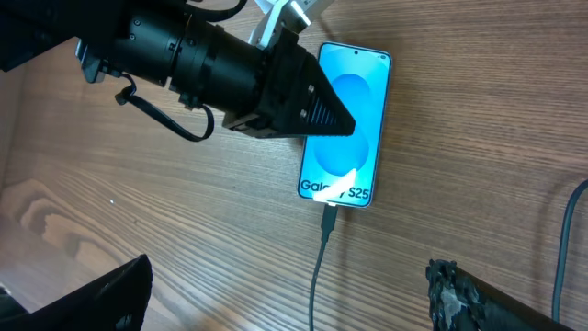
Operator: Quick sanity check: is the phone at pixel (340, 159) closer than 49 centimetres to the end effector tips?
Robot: yes
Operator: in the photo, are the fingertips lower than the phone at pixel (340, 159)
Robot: yes
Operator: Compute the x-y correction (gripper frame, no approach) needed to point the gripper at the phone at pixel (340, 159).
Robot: right: 4.6 centimetres, then down: 4.3 centimetres
